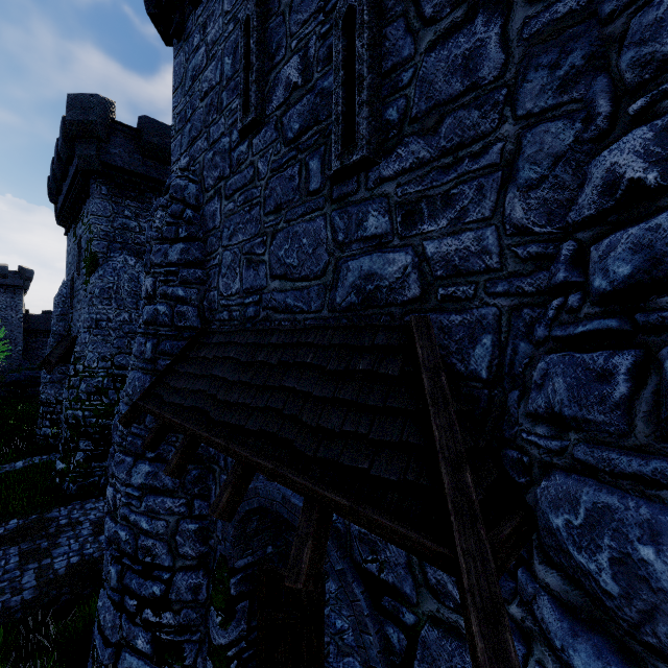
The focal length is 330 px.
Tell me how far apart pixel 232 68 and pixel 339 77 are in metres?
3.22

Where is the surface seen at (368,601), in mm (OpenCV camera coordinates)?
(344, 2635, 3287)

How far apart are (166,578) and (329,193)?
22.0 ft

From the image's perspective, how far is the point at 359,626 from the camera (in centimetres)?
328

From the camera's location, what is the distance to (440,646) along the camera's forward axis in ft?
9.07

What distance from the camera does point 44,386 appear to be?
20.4 metres

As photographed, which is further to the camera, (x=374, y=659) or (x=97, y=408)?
(x=97, y=408)

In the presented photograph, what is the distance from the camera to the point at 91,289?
15.0 metres

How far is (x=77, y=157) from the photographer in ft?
48.5

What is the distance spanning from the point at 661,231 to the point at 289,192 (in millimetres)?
3800

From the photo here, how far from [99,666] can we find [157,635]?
1.69 meters

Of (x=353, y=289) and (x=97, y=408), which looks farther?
(x=97, y=408)

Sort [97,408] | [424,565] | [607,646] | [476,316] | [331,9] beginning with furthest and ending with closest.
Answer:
[97,408]
[331,9]
[424,565]
[476,316]
[607,646]

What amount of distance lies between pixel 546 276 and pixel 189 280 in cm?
579

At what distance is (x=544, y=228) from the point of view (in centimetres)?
229

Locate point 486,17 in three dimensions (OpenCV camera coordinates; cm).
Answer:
(119, -247, 261)

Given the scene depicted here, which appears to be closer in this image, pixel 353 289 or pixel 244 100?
pixel 353 289

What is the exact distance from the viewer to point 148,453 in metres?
6.07

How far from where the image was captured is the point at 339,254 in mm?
3715

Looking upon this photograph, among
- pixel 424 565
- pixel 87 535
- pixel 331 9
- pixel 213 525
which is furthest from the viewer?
pixel 87 535

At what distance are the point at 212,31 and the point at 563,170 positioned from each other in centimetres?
721

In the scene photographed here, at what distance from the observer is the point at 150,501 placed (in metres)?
5.89

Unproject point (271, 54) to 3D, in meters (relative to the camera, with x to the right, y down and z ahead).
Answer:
(-0.89, -4.01, 4.79)
